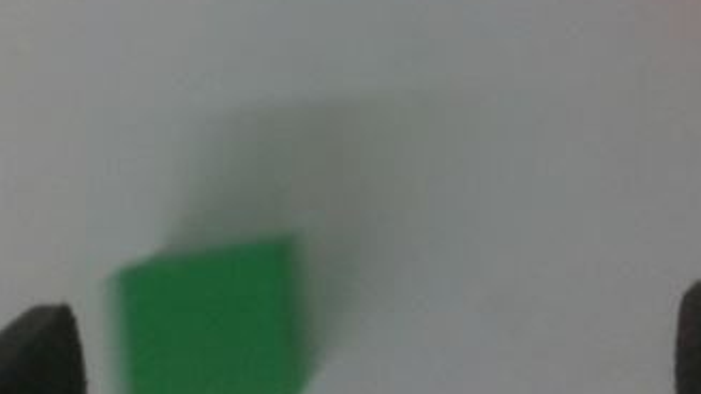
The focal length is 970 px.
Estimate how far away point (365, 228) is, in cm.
33.4
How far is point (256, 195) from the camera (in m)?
0.34
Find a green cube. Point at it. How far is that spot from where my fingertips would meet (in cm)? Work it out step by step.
Where the fingertips would meet: pixel (401, 353), depth ≈ 11.9 cm
Green cube: pixel (204, 300), depth ≈ 28.5 cm
Forward = object depth − fingertip depth = 28.5 − 11.9 = 16.6 cm
Right of the fingertips ≈ -5.3 cm
Down from the fingertips ≈ 2.5 cm
Straight-line distance = √(forward² + right² + down²) = √(16.6² + (-5.3)² + 2.5²) = 17.6 cm
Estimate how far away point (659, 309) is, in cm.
32.6
